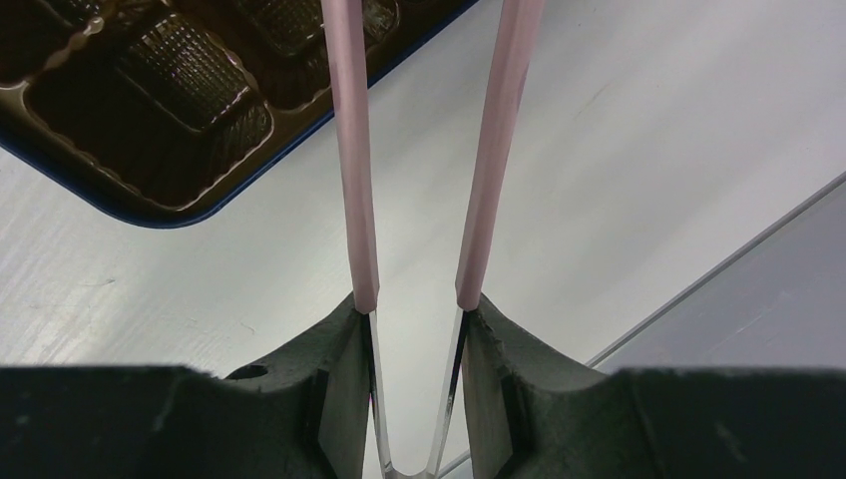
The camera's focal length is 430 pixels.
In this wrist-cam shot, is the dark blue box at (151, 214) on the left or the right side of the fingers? left
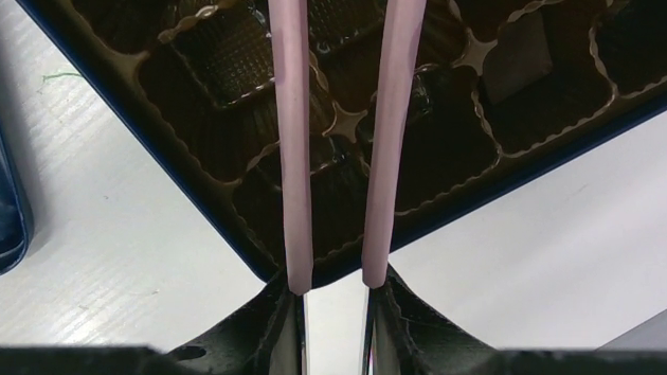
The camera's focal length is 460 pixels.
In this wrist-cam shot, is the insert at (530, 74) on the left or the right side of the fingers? right
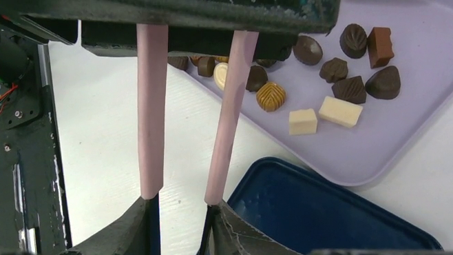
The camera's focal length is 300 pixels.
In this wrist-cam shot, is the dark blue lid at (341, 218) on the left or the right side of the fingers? right
